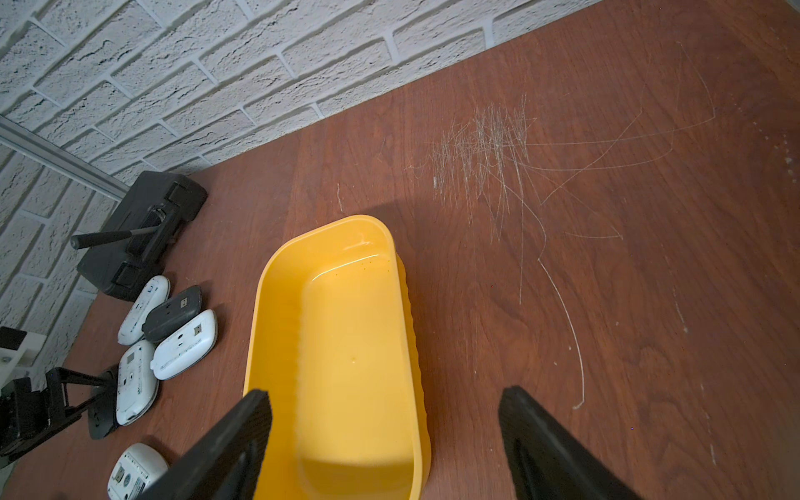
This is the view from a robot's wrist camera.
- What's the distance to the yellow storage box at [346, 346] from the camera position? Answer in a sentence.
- Seen from the camera, the yellow storage box at [346, 346] lies at a depth of 30.5 cm.
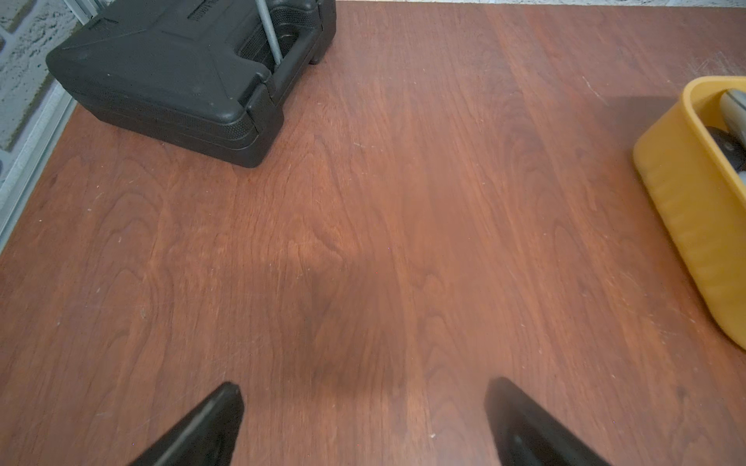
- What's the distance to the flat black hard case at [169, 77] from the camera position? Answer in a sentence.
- Seen from the camera, the flat black hard case at [169, 77] lies at a depth of 22.0 cm.
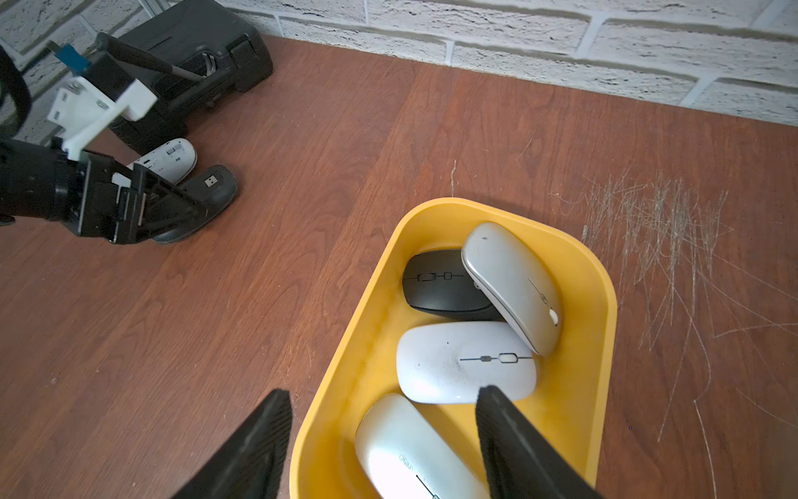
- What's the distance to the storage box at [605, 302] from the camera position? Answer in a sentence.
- Seen from the camera, the storage box at [605, 302] lies at a depth of 19.2 cm.
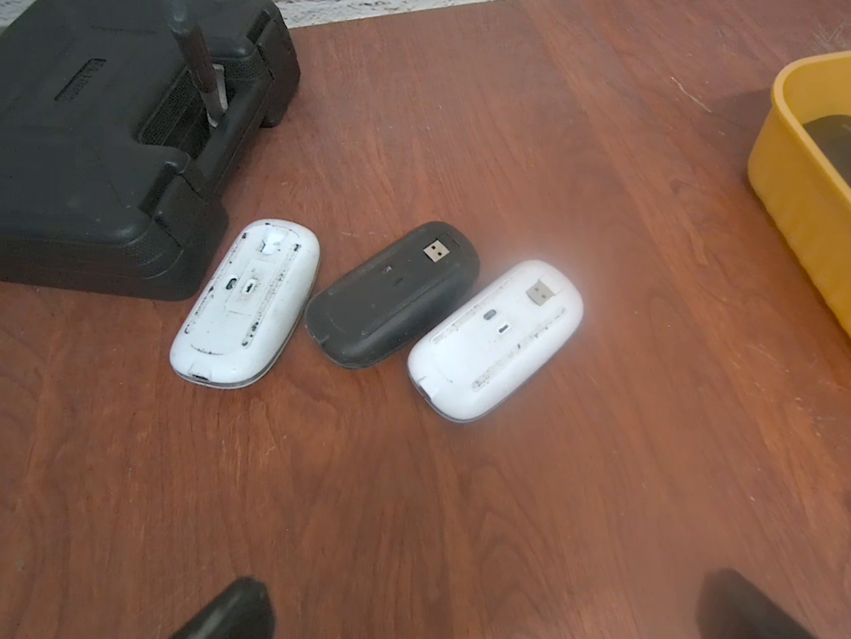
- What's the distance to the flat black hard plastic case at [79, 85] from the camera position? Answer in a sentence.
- Seen from the camera, the flat black hard plastic case at [79, 85] lies at a depth of 29.8 cm.
